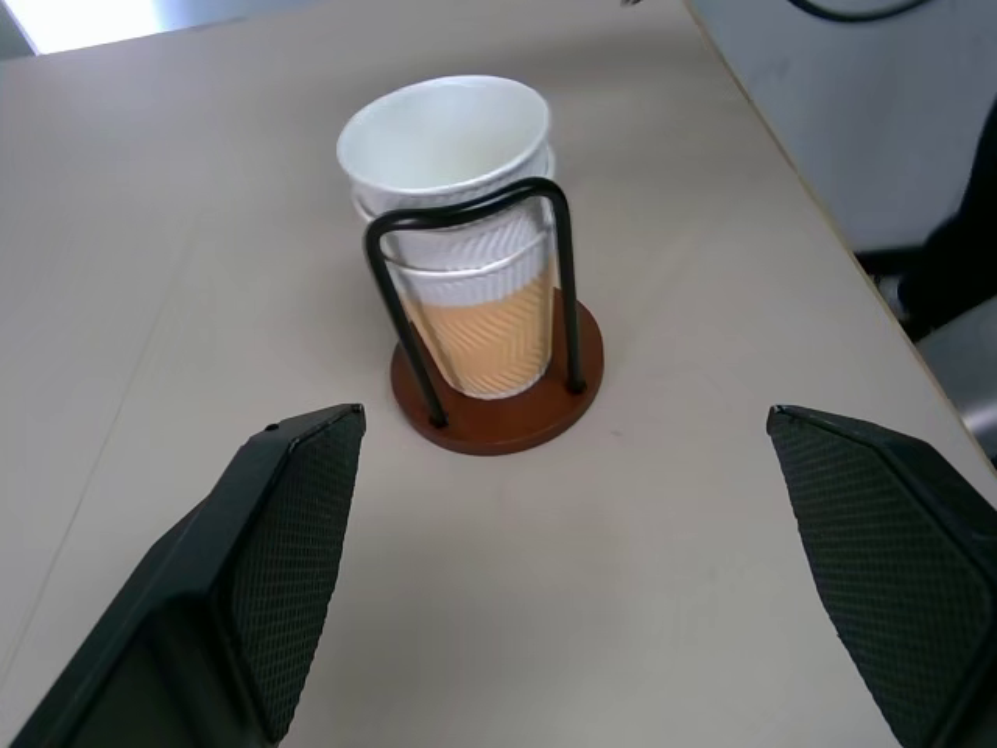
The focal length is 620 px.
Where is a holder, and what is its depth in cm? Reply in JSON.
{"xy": [465, 424], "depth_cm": 27.2}
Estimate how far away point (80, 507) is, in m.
0.293
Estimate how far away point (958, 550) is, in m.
0.063
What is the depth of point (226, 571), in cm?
6.0
